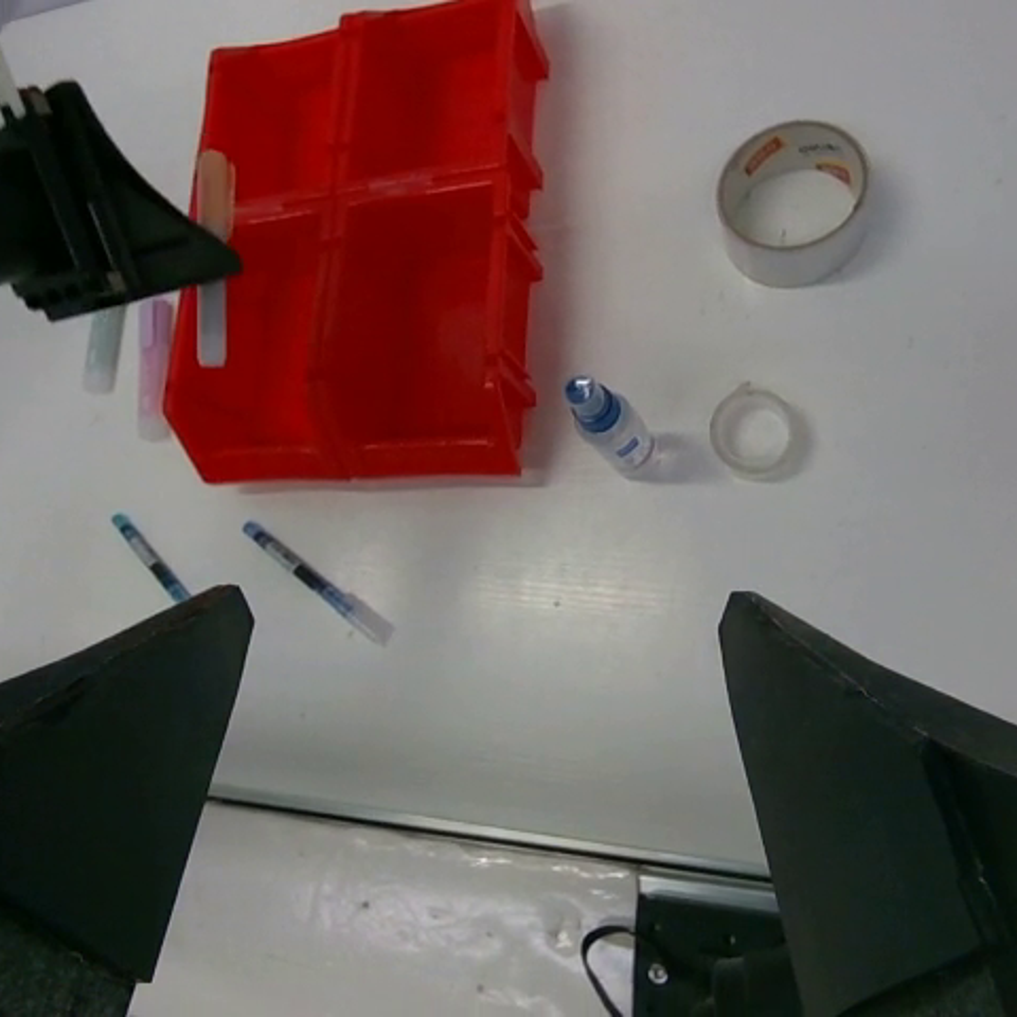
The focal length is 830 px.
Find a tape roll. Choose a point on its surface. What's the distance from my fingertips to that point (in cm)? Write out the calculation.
Where the fingertips would meet: pixel (479, 609), depth ~ 14.9 cm
Tape roll: pixel (793, 147), depth ~ 49.0 cm
Forward = object depth - fingertip depth = 49.0 - 14.9 = 34.1 cm
Right of the fingertips ~ 17.2 cm
Down from the fingertips ~ -23.0 cm
Distance = sqrt(forward**2 + right**2 + down**2) = sqrt(34.1**2 + 17.2**2 + (-23.0)**2) = 44.6 cm
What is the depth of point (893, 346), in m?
0.477
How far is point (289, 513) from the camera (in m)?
0.597
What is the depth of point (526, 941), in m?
0.481
